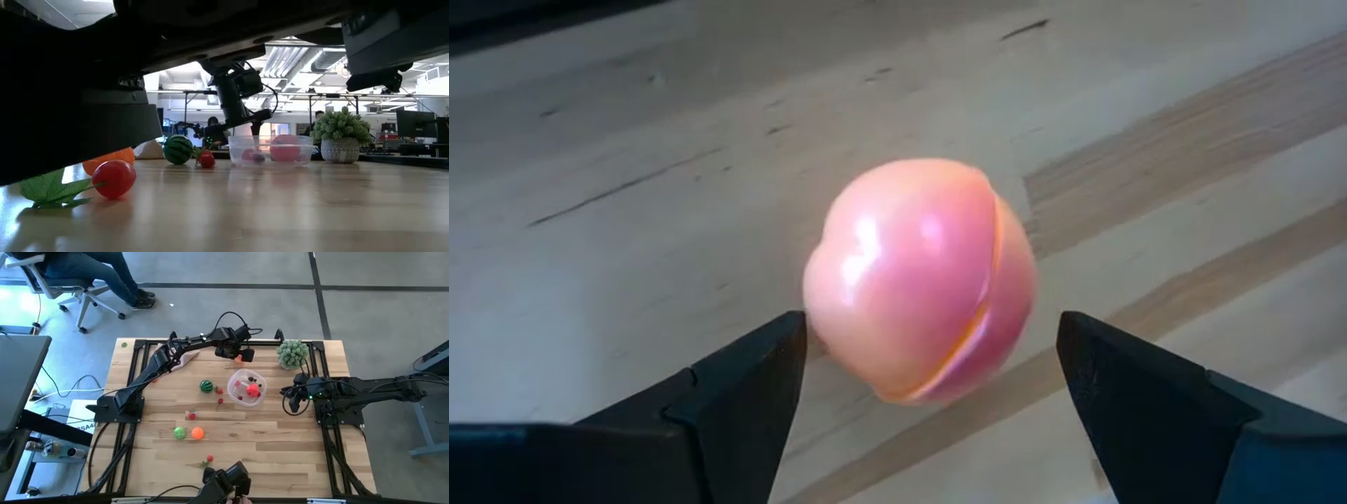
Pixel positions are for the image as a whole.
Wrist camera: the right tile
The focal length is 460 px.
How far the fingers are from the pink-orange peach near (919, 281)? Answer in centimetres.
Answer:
2.1
